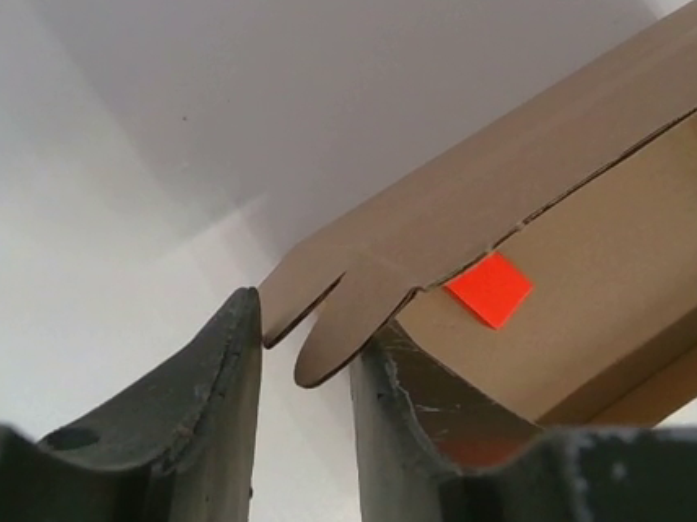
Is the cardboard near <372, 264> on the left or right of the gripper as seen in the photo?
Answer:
In the photo, the cardboard near <372, 264> is found to the right of the gripper.
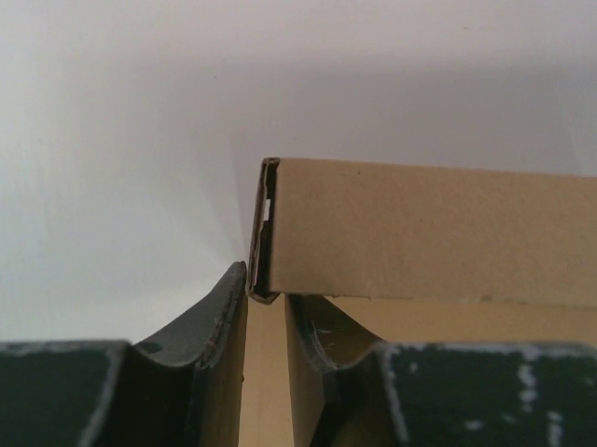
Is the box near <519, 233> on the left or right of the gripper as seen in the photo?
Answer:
In the photo, the box is found to the right of the gripper.
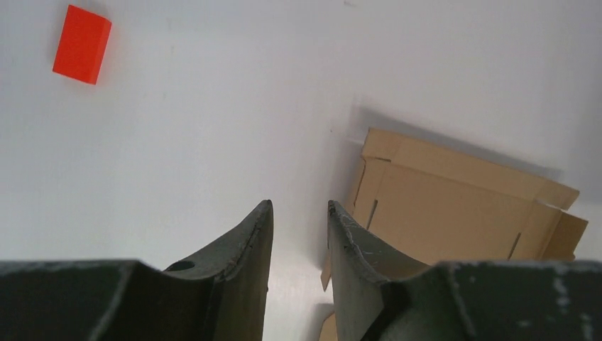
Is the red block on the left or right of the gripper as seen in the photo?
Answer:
In the photo, the red block is found to the left of the gripper.
